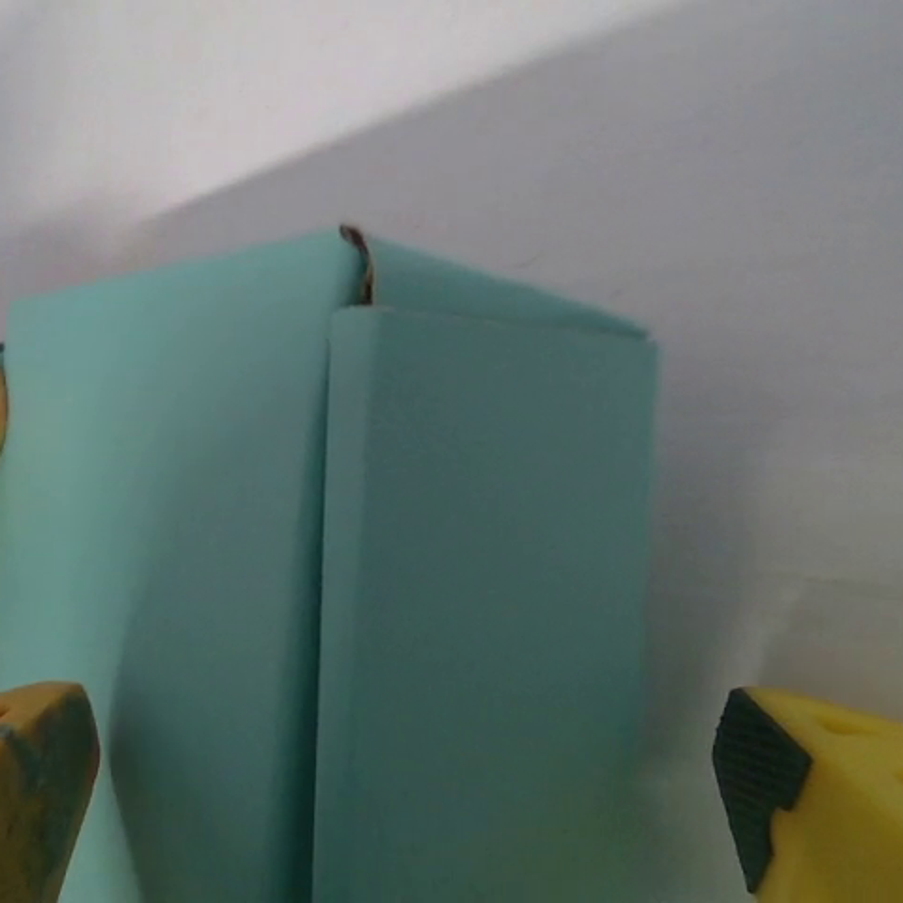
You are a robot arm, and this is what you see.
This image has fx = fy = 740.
range to the paper box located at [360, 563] from gripper tips - 3.6 cm
